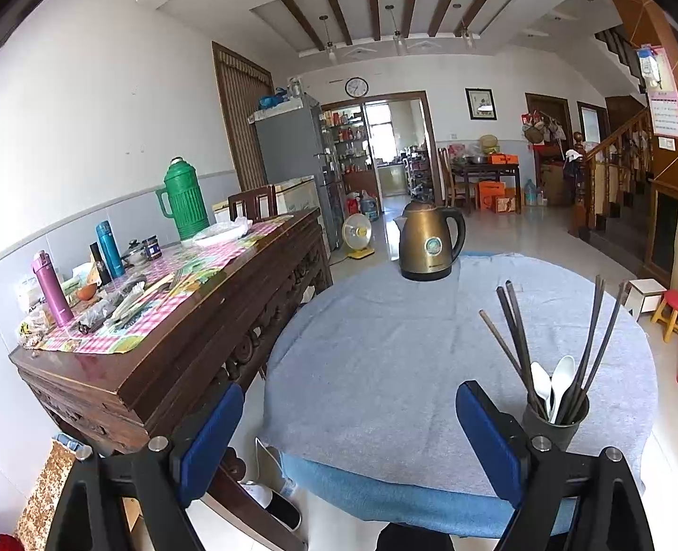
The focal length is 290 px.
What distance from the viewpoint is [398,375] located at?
0.472m

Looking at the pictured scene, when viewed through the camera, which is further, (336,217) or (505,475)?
(336,217)

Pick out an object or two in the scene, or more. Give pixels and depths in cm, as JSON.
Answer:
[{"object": "brass kettle", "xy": [425, 249], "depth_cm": 75.9}, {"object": "table", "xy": [371, 358], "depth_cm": 53.1}, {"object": "holder", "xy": [554, 429], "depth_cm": 20.4}, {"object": "dark wooden sideboard", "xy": [169, 320], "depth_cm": 38.0}]

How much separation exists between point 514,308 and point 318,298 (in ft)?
2.039

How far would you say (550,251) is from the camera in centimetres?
224.5

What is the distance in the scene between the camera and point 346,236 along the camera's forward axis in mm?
2795

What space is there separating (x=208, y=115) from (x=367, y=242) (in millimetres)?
1920

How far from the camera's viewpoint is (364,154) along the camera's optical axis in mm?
4531

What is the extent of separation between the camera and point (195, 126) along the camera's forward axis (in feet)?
6.062

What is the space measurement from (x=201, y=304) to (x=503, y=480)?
0.445 m

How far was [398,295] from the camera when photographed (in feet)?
2.437

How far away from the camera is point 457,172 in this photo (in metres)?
4.035

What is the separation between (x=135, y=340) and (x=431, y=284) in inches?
27.45

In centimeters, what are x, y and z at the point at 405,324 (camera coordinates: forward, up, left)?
(61.3, -10.5, -14.4)

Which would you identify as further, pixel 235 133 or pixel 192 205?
pixel 235 133

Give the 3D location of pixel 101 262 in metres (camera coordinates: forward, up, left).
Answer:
(0.792, 0.074, 0.864)

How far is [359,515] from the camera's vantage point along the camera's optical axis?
25.7 centimetres

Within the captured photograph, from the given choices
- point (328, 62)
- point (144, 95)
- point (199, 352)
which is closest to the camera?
point (199, 352)
